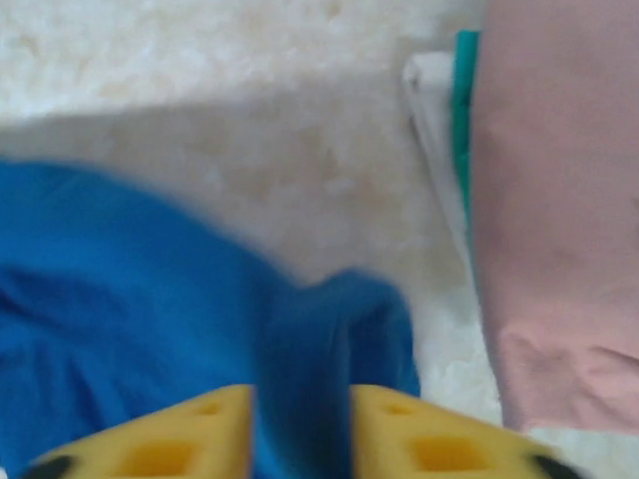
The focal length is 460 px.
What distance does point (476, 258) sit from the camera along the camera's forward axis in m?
0.205

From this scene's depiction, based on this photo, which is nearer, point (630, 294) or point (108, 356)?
point (630, 294)

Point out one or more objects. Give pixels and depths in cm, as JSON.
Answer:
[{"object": "folded salmon-pink t-shirt", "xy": [582, 182], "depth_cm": 19.8}]

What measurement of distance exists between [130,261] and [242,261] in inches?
2.33

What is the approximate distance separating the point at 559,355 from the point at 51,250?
248 millimetres

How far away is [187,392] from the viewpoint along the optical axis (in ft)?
0.779

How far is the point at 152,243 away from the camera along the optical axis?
0.816 feet

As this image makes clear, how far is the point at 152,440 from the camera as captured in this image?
0.069 m

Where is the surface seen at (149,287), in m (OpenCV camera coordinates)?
(-0.089, 0.025, 0.240)

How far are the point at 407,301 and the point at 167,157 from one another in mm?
179

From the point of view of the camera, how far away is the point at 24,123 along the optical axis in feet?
1.020

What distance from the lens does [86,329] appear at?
24.7 centimetres

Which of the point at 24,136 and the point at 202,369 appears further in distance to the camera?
the point at 24,136

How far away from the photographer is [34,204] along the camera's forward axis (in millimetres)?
253

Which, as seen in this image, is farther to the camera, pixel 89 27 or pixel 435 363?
pixel 89 27

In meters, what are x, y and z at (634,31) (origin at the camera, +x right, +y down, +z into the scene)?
(0.143, -0.095, 0.213)

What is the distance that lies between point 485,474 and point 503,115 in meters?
0.189

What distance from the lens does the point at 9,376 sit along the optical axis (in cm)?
23.8
